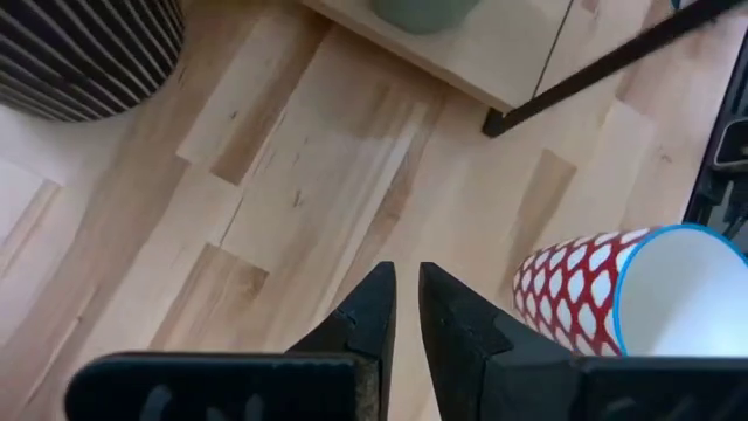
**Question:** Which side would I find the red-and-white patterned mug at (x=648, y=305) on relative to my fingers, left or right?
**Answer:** Right.

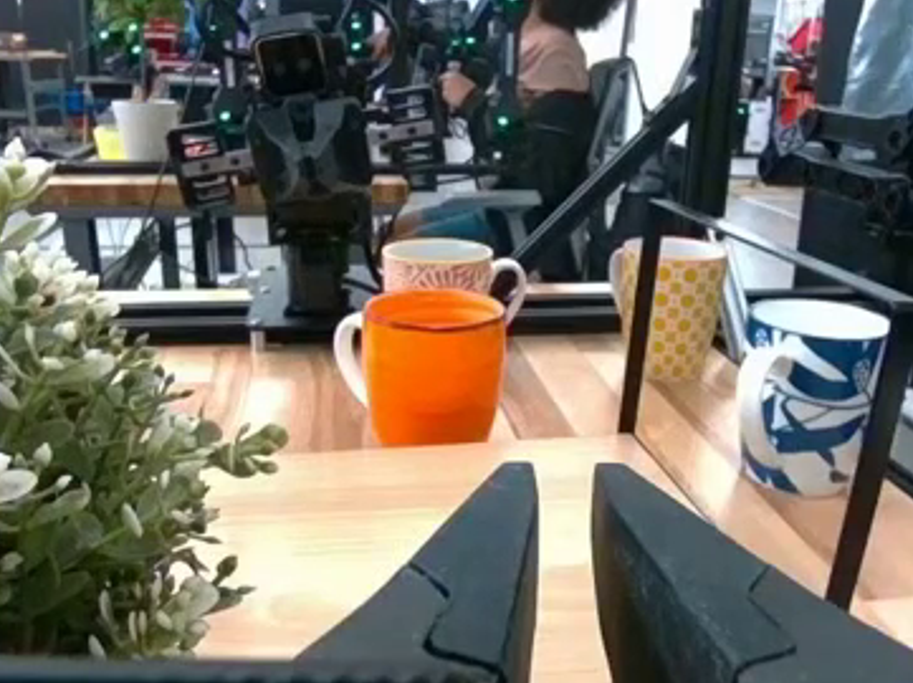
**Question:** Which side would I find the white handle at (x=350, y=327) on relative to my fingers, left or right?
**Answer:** Left.

